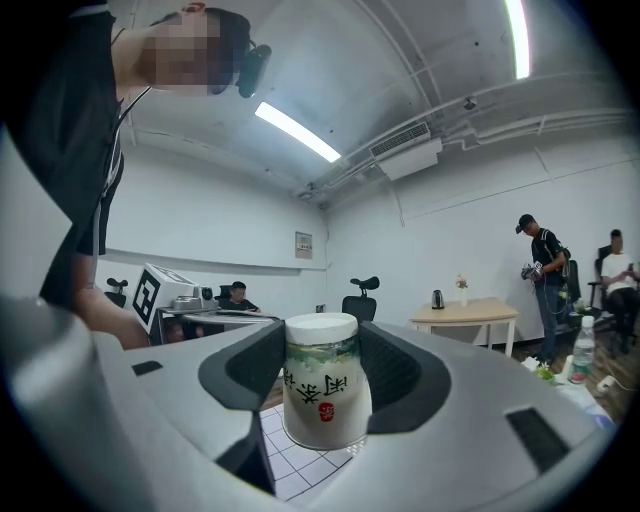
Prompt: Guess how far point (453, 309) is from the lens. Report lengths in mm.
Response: About 1329mm.

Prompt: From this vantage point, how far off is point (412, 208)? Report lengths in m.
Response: About 2.350m.

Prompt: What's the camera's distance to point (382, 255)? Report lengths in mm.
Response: About 2666mm.

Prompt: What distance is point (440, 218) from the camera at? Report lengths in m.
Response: About 2.016m.

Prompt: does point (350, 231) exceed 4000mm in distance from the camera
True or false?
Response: False.

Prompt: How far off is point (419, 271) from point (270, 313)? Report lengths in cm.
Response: About 261.4cm.

